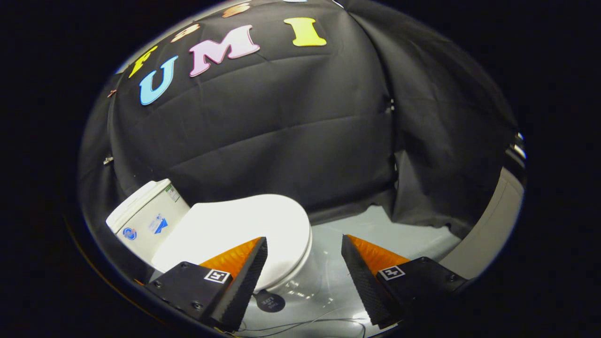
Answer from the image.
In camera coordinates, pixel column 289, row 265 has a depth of 22.9 cm.
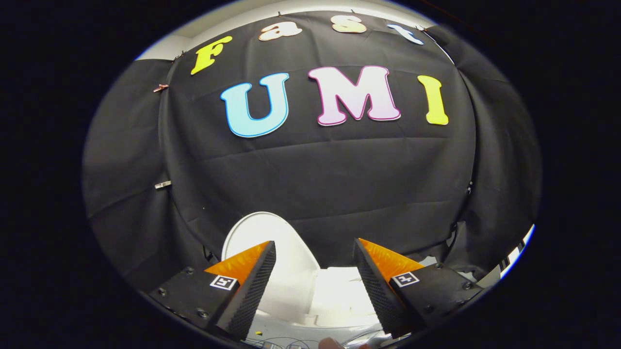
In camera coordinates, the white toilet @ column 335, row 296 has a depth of 42.1 cm.
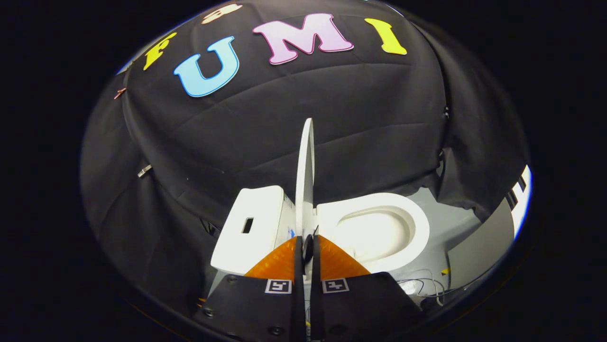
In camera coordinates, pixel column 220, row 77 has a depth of 43.9 cm.
